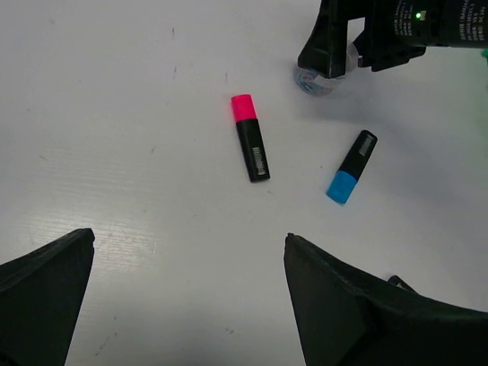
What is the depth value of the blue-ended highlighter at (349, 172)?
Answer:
roughly 42.0 cm
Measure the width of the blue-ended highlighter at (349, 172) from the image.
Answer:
roughly 2.7 cm
